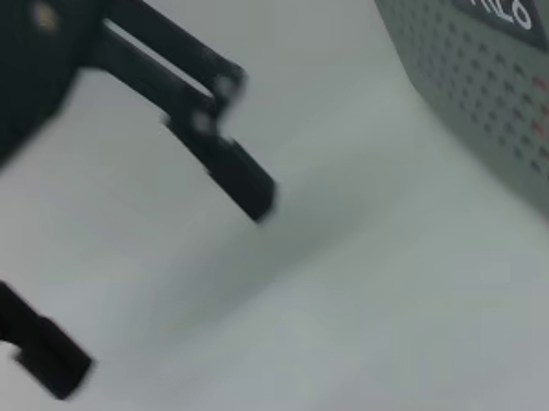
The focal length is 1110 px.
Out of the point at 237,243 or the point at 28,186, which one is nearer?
the point at 237,243

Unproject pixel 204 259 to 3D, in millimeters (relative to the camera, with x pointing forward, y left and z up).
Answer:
(452, 28, -22)

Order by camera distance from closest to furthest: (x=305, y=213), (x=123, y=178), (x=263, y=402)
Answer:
(x=263, y=402) → (x=305, y=213) → (x=123, y=178)

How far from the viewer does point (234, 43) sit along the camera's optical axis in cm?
58.9

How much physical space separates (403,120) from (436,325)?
125 mm

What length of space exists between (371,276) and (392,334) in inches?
1.27

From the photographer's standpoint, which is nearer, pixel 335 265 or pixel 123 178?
pixel 335 265

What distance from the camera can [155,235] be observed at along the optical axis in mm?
483

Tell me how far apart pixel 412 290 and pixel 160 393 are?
0.099 meters

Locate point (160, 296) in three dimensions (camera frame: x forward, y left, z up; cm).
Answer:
(44.7, 4.6, -3.7)

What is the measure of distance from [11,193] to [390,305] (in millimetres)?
257

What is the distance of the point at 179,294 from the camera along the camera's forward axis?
443 millimetres

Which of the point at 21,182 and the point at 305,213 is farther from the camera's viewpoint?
the point at 21,182

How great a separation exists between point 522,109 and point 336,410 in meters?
0.112

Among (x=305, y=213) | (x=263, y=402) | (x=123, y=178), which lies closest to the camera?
(x=263, y=402)

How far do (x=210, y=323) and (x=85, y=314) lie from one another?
6.7 cm

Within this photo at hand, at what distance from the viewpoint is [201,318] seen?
0.424 metres

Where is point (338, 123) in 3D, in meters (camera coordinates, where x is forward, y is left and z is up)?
(0.486, -0.028, 0.036)

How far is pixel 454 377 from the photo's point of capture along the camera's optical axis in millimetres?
346

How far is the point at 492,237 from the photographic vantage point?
0.387 metres

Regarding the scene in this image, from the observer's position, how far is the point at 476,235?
15.41 inches

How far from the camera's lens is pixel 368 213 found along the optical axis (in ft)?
1.404

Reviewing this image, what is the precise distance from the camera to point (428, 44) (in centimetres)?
39.2
